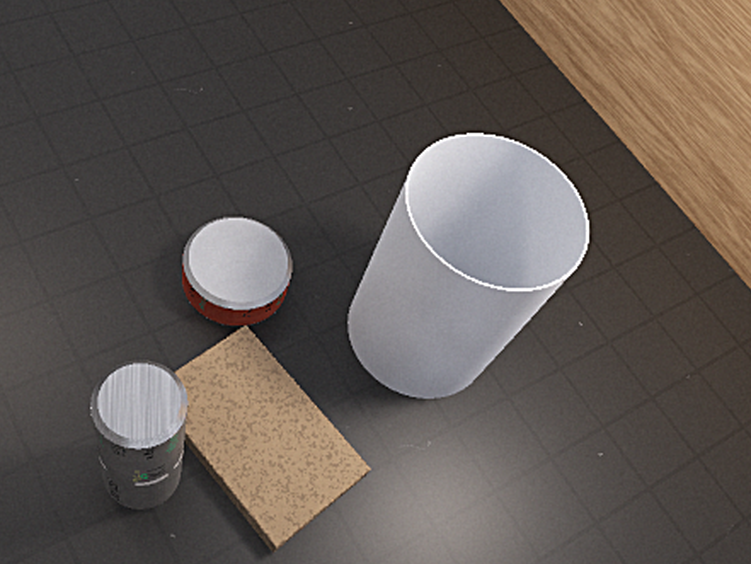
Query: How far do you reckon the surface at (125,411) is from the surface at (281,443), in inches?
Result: approximately 6.2 inches
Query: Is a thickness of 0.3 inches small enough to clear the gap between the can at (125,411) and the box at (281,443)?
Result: yes
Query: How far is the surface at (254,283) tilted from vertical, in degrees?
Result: approximately 90°
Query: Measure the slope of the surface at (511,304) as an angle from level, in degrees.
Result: approximately 90°
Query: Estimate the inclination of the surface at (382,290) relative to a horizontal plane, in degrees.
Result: approximately 90°
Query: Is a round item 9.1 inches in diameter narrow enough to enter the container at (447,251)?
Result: no
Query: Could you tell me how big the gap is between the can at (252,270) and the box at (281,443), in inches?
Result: approximately 0.2 inches
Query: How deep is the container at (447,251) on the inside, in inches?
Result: approximately 6.4 inches
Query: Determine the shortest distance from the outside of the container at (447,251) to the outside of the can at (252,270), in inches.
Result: approximately 2.1 inches
